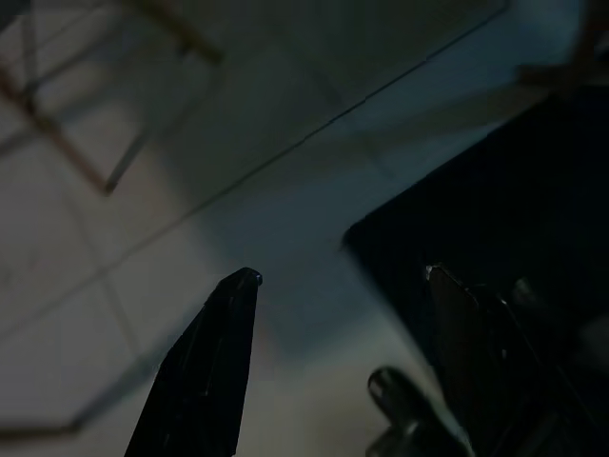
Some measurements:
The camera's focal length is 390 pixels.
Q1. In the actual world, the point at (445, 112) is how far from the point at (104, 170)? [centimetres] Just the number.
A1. 72.2

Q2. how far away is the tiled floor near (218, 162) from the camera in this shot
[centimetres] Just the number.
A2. 80.2

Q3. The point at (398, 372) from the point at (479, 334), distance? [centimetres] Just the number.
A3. 62.3

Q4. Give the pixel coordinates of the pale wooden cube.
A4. No pale wooden cube visible.

